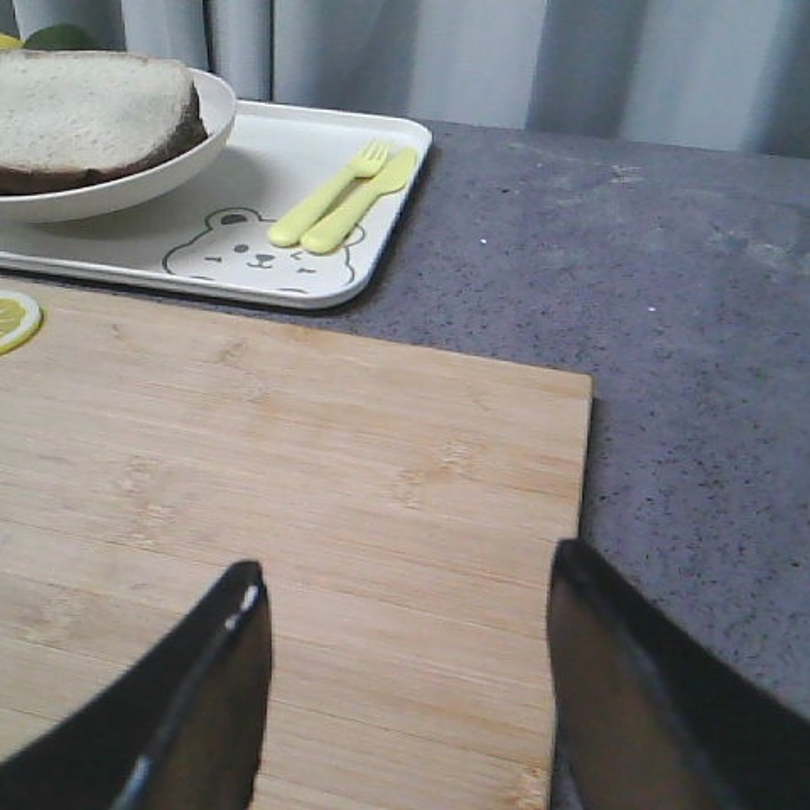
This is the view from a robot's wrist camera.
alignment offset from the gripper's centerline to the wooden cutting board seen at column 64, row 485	left 0.138 m; down 0.083 m
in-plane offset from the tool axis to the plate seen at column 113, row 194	left 0.167 m; up 0.006 m
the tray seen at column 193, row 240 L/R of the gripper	left
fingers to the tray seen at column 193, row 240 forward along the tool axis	0.412 m
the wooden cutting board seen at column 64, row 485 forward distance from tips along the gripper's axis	0.199 m
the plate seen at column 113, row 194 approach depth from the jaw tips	0.381 m
